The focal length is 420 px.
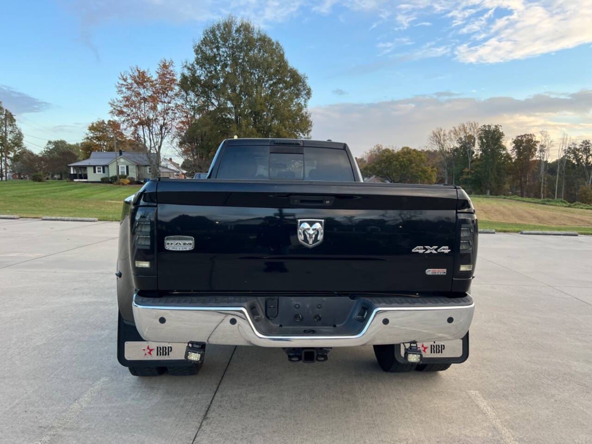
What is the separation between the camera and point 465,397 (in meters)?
3.32

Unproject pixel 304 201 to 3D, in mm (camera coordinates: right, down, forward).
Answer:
(51, -127, 2643)

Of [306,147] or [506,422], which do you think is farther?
[306,147]

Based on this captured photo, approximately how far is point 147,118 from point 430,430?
42.7 m

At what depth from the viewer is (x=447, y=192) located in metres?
2.72

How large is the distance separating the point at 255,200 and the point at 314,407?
65.4 inches

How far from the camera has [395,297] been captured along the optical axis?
2787mm

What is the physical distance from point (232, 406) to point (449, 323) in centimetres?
168

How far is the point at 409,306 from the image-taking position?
103 inches

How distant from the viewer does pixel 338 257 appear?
8.82 feet

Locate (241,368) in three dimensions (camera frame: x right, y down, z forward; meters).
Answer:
(-0.49, 1.33, 3.79)

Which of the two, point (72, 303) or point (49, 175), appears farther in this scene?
point (49, 175)

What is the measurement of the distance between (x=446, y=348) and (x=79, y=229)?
12.8 metres

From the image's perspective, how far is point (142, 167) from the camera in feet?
209

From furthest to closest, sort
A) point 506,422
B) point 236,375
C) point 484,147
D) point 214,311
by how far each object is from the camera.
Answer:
point 484,147 > point 236,375 > point 506,422 > point 214,311

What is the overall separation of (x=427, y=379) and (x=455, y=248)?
1497 millimetres

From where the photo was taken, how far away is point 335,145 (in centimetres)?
494

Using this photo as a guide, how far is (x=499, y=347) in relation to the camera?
14.5ft

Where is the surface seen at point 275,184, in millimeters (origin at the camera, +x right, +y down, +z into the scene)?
(-130, -235, 2631)

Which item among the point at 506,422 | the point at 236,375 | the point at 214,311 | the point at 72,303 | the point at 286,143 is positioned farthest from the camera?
the point at 72,303

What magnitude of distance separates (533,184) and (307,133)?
5027 cm

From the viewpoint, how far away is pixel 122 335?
10.1ft

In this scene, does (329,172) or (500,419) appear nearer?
(500,419)
